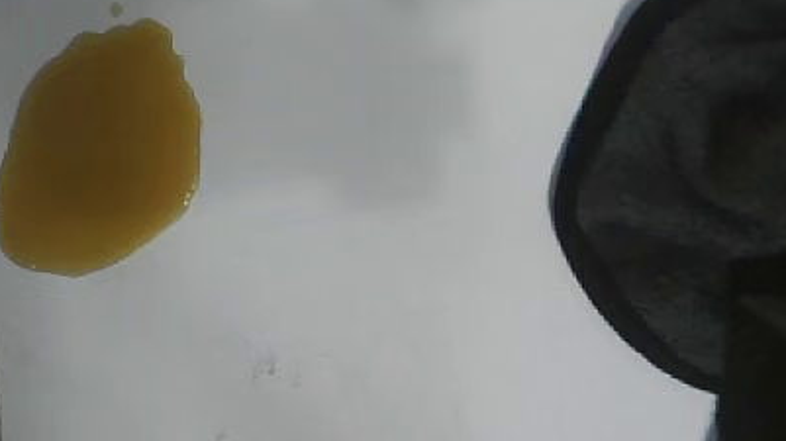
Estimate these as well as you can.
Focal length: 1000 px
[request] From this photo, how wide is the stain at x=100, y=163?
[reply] 51mm
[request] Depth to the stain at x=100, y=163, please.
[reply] 267mm
